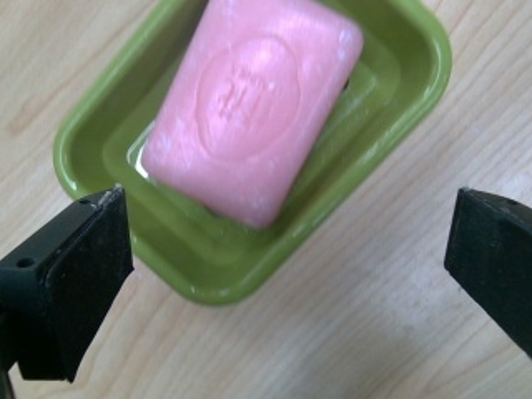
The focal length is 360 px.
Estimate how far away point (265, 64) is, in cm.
11.4
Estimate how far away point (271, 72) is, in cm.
11.4
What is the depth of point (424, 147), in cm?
15.5
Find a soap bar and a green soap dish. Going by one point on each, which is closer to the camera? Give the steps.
Soap bar: at (273, 50), depth ≈ 11.3 cm
Green soap dish: at (215, 258), depth ≈ 15.2 cm
Depths: 11.3 < 15.2
Closer: soap bar
